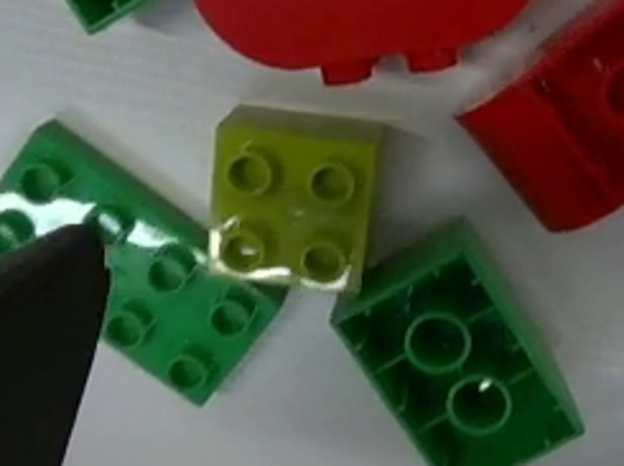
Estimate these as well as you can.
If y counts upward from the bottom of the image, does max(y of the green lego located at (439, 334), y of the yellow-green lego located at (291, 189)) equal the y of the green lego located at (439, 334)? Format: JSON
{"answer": "no"}
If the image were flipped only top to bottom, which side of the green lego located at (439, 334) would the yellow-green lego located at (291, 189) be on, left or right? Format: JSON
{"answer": "left"}
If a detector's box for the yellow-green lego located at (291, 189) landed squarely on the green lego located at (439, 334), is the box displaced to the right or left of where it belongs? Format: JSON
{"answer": "right"}
